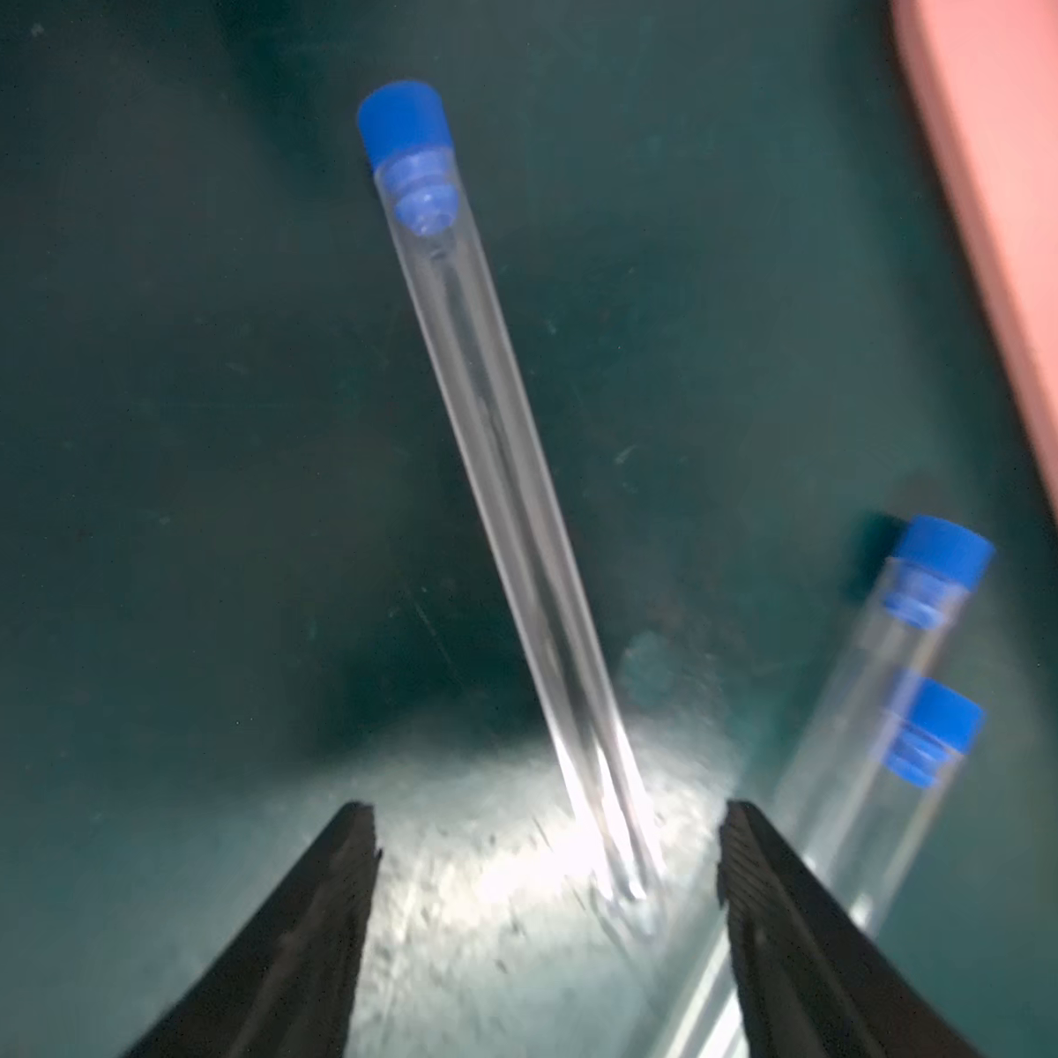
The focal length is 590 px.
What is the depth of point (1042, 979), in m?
0.140
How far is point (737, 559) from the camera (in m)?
0.125
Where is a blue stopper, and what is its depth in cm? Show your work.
Location: (398, 115)
Endpoints: (361, 133), (442, 108)
Apparent size = sqrt((442 - 361)**2 + (133 - 108)**2) = 85 px
Real size ~ 1.5 cm
Distance = focal length * real size / apparent size = 590 * 1.5 / 85 = 10.4 cm
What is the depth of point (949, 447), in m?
0.129
